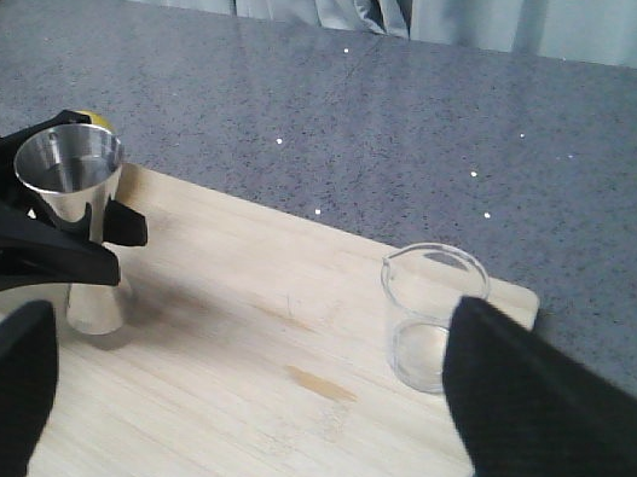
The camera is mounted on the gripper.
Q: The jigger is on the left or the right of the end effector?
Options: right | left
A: left
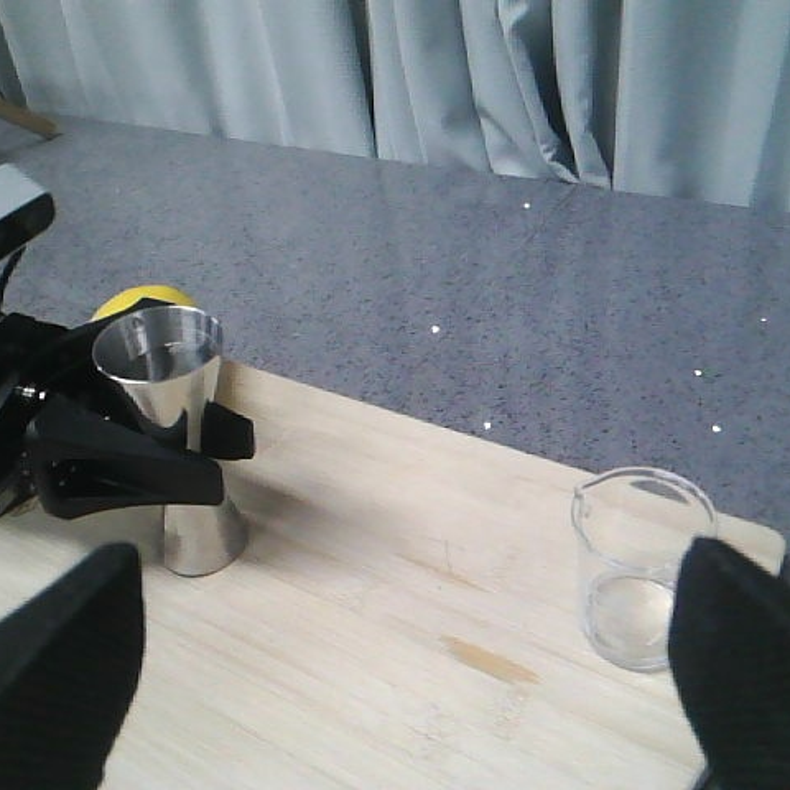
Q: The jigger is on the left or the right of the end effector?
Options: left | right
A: left
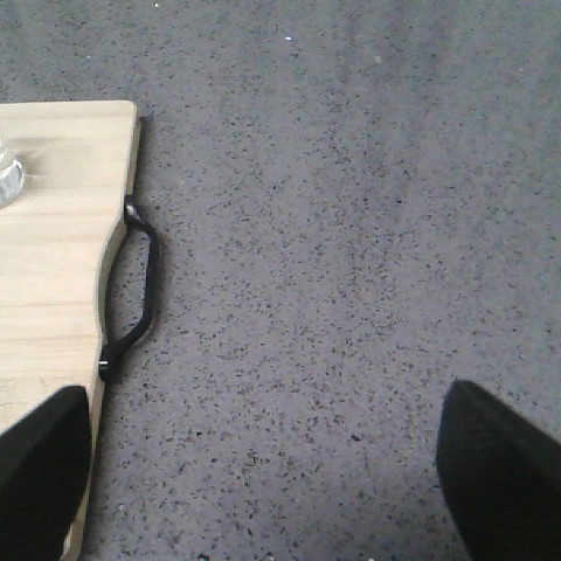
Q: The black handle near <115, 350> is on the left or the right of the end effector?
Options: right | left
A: left
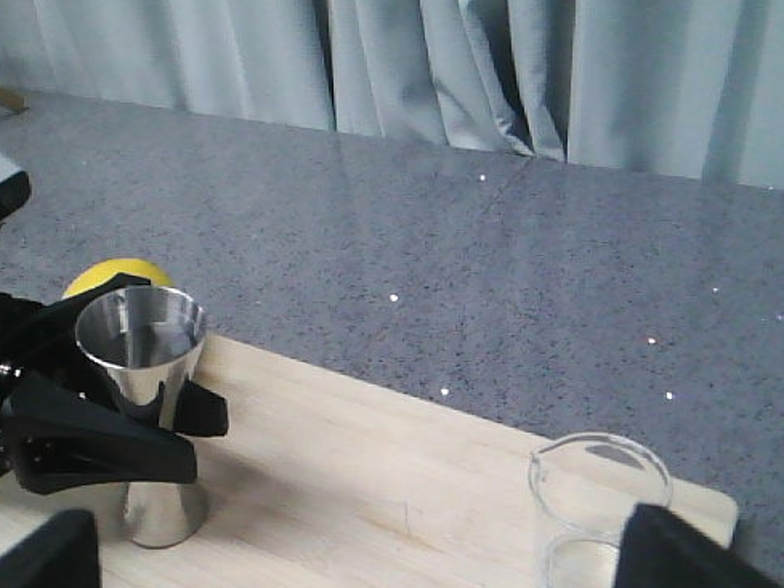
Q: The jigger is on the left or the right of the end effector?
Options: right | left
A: left
